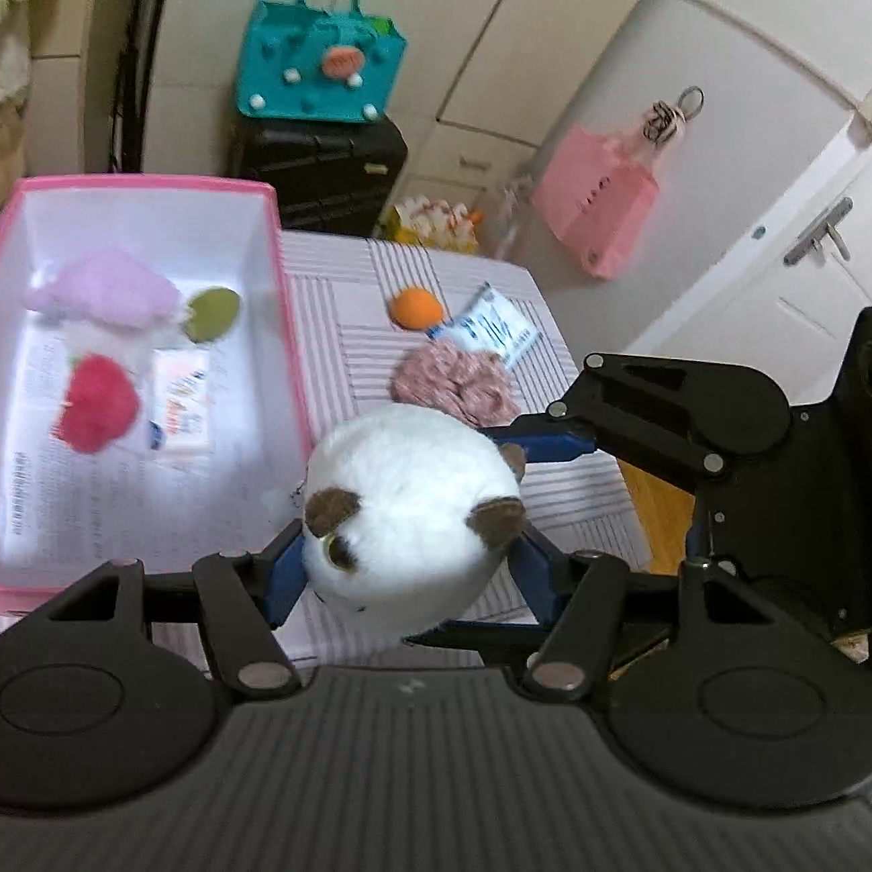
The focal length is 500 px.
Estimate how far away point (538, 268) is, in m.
1.28
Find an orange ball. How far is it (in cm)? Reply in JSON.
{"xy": [417, 309], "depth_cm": 44.5}
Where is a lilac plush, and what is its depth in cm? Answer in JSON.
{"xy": [101, 287], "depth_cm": 26.9}
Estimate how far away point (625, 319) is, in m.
1.02
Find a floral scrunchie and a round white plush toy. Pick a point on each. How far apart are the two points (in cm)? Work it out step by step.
Floral scrunchie: at (453, 385), depth ≈ 41.1 cm
Round white plush toy: at (409, 516), depth ≈ 12.2 cm
Offset across the image ≈ 6.2 cm
Depth offset = 41.1 - 12.2 = 28.9 cm
Straight-line distance = √(offset across the image² + depth offset²) = √(6.2² + 28.9²) = 29.6 cm
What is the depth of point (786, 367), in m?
1.19
